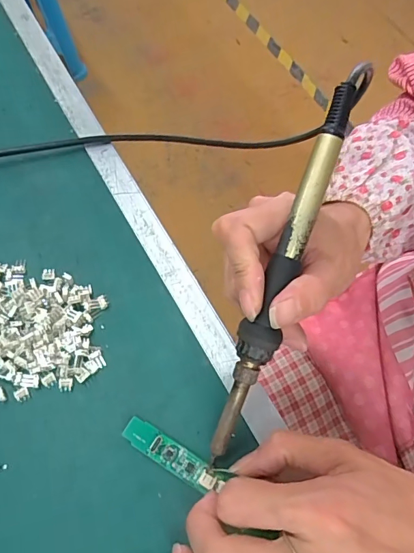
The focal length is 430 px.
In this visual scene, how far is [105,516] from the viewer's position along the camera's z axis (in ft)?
0.727

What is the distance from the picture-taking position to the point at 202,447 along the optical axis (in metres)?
0.235

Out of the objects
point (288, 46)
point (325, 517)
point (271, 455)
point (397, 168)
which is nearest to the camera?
point (325, 517)

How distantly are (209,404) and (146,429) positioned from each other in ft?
0.125

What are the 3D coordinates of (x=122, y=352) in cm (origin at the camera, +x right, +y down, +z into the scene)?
(-5.1, 4.6, 25.7)

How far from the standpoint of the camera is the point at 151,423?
0.789ft

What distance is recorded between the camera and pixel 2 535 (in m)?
0.216

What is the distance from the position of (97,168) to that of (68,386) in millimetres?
157

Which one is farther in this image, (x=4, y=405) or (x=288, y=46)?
(x=288, y=46)

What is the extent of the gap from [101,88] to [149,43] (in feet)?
0.901

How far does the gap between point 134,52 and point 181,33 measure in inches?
8.00

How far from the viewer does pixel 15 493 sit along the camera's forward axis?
22.4 centimetres

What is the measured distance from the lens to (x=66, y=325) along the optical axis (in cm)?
25.8

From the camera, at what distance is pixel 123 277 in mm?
278

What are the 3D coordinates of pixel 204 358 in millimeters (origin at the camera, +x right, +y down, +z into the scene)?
(-2, 49, 259)

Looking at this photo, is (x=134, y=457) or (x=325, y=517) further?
(x=134, y=457)

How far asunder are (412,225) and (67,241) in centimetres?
24.3

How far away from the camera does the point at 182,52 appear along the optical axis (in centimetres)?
155.6

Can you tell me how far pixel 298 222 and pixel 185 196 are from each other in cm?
110.9

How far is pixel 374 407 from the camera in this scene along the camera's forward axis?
37.5 centimetres

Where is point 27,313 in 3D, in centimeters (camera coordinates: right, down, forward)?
(-10.8, 2.2, 25.8)

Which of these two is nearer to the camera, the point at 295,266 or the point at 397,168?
the point at 295,266

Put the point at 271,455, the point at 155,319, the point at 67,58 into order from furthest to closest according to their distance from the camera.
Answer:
the point at 67,58 → the point at 155,319 → the point at 271,455
